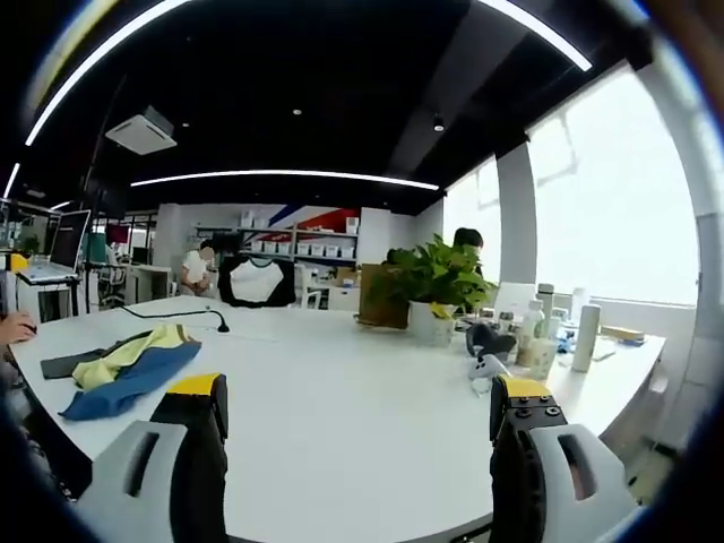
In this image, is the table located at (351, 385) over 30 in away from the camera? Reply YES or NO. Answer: NO.
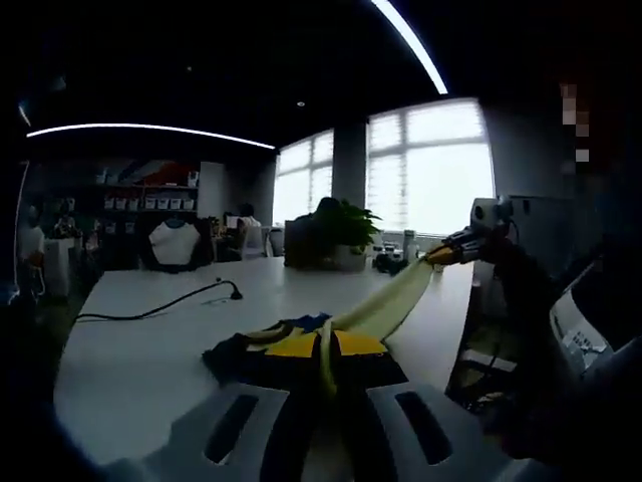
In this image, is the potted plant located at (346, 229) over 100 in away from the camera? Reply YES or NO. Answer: NO.
